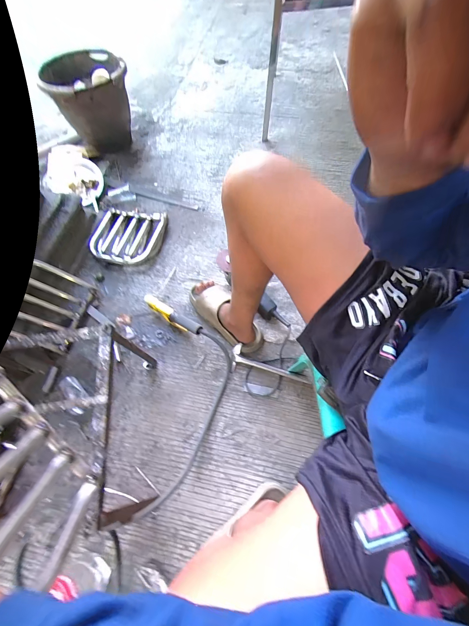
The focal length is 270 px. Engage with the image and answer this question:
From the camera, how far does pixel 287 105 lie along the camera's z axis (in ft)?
4.435

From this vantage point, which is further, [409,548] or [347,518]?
[347,518]

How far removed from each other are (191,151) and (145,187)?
30.7 centimetres

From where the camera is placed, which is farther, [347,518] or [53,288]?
[53,288]

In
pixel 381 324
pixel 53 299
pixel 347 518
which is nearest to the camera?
pixel 347 518

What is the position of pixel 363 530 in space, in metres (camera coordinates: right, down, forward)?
(0.133, 0.223, 0.273)

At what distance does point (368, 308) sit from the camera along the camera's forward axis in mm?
387

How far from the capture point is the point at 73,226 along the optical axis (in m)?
0.958

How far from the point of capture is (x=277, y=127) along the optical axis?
50.37 inches

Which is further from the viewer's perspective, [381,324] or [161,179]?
[161,179]

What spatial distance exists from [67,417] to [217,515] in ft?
1.641

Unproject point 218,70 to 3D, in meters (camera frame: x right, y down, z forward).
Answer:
(-0.095, -1.430, 1.572)

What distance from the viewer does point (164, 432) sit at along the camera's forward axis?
0.756 meters

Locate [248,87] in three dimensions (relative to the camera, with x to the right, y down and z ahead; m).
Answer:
(0.079, -1.255, 1.481)

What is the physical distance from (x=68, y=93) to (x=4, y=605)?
1.416 metres

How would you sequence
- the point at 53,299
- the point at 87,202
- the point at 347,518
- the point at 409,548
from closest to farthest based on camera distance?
the point at 409,548 → the point at 347,518 → the point at 53,299 → the point at 87,202

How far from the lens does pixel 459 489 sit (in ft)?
0.648

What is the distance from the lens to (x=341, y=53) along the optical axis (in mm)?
1540

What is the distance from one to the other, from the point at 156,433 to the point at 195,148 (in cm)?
125.7

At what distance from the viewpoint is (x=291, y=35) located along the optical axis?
5.415ft

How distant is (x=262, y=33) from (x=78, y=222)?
69.65 inches

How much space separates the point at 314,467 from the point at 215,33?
2553 millimetres

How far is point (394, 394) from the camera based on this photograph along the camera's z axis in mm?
294
